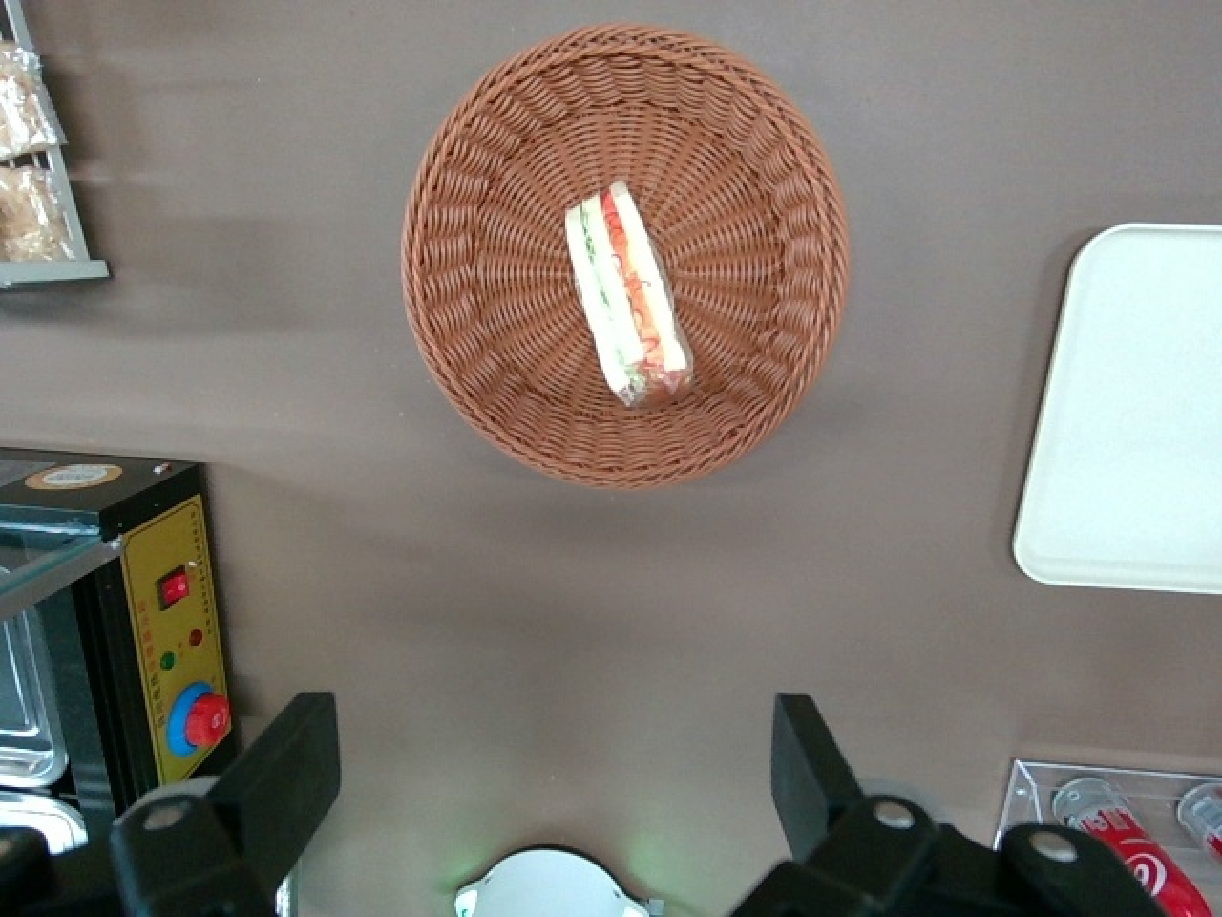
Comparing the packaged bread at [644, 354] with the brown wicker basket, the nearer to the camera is the packaged bread.
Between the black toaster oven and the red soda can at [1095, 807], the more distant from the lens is the red soda can.
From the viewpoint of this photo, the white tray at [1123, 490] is 545 mm away.
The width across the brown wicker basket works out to 289 mm.
